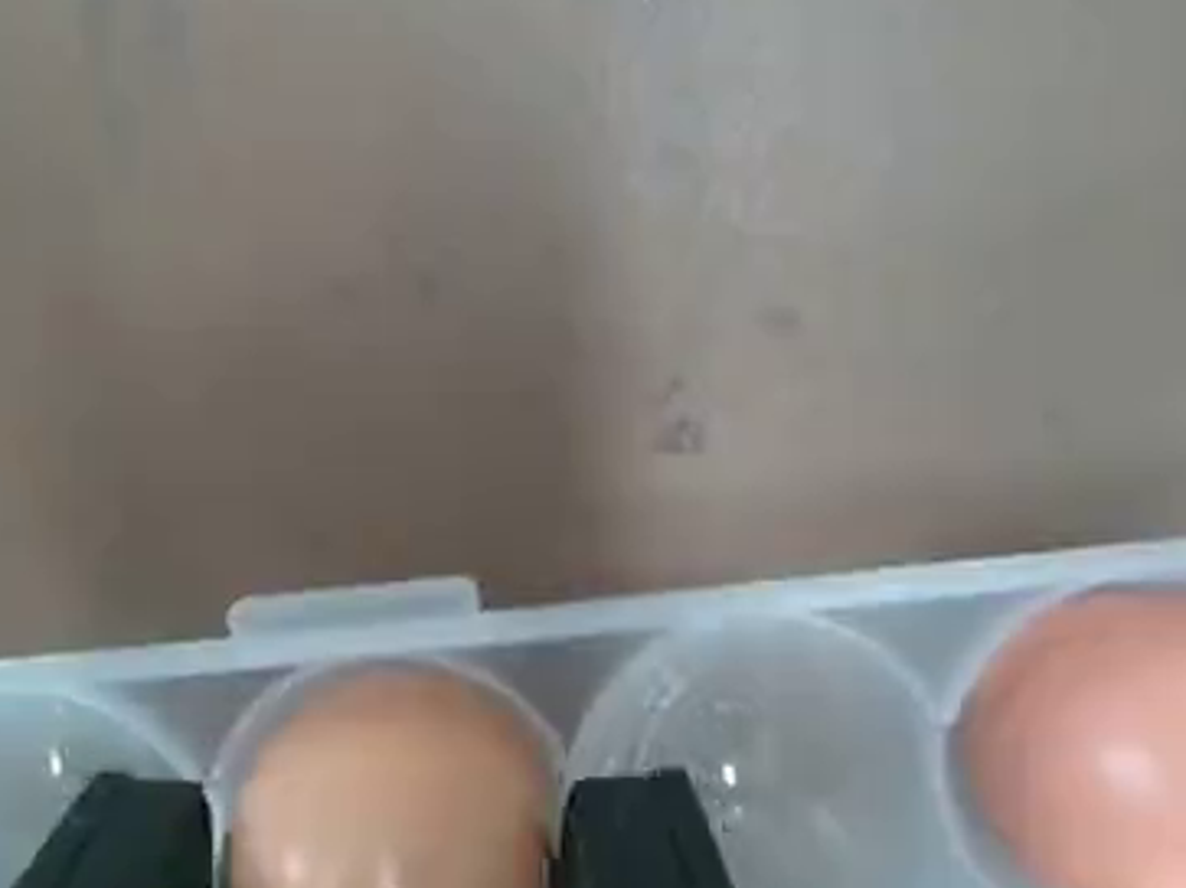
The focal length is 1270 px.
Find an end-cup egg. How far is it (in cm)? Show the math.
Location: (383, 866)
Edges: (220, 879), (547, 879)
Size in the image = 547 - 220 = 327 px
Actual size ≈ 3.4 cm
Distance from the camera = focal length * actual size / size in the image = 1270 * 3.4 / 327 = 13.2 cm
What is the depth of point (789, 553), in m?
0.185
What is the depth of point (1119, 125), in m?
0.175
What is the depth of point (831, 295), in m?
0.179
